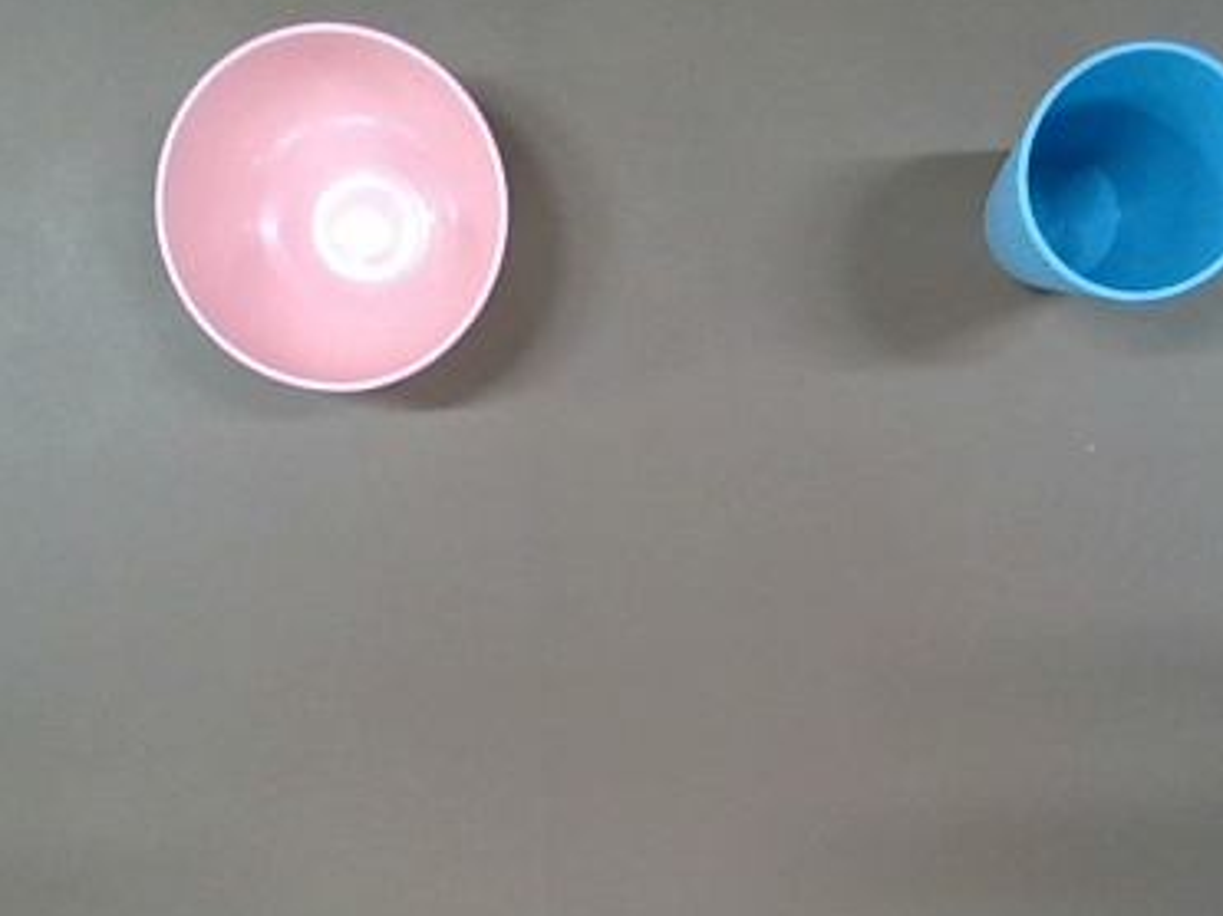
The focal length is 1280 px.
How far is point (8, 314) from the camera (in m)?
0.550
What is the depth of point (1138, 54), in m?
0.418
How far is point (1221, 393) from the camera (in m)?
0.533
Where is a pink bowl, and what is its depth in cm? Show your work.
Pixel: (331, 169)
Edges: (331, 24), (331, 390)
Apparent span = 390 - 24 = 366 px
Physical span ~ 13.7 cm
Depth = focal length * physical span / apparent span = 1280 * 13.7 / 366 = 47.9 cm
